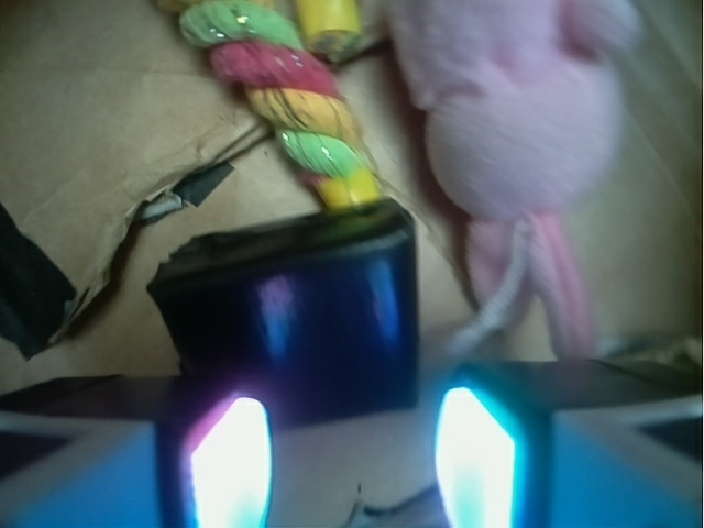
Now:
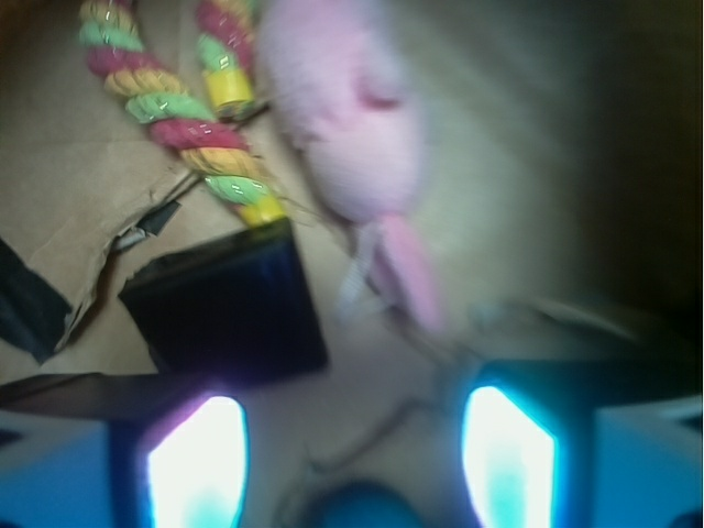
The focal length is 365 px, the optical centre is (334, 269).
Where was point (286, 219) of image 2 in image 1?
[393, 202]
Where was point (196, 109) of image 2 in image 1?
[285, 32]
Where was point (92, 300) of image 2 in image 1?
[104, 284]
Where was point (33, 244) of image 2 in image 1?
[30, 201]
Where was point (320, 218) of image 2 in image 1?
[416, 207]
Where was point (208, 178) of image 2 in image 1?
[285, 134]
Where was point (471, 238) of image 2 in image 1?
[603, 254]
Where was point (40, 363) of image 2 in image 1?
[27, 357]
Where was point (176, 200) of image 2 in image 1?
[229, 162]
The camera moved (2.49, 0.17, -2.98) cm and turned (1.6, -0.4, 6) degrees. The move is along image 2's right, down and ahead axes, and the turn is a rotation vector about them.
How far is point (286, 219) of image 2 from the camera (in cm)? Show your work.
Match in image 1: (393, 202)
Lens distortion: small
Corrected for the turn = (393, 202) rotated by (-1.6, 0.4, -6) degrees = (389, 207)
Shift in x = 389 - 286 = 103 px
Pixels from centre = 389 - 334 = 55 px
Depth = (focal length · move right - pixels from centre · move ahead) / shift = (365 · 2.49 - 55 · (-2.98)) / 103 = (908.85 - (-163.9)) / 103 = 1072.75 / 103 = 10.4 cm
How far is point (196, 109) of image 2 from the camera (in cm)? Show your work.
Match in image 1: (285, 32)
Lens distortion: too large to triangulate
Estimated depth ≈ 10.4 cm
